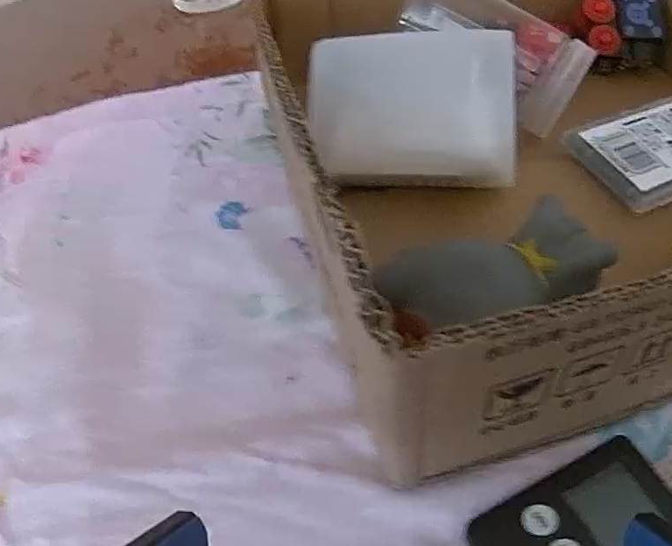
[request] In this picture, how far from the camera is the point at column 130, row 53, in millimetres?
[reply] 441mm or so.
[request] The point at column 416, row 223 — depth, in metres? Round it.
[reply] Somewhere near 0.27m.
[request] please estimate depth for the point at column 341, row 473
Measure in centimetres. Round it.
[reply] 21cm or so.
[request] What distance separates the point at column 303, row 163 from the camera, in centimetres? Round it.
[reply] The point at column 303, row 163 sits about 22cm away.
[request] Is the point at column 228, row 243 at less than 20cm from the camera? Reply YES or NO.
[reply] NO
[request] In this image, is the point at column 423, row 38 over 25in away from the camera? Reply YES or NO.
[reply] NO
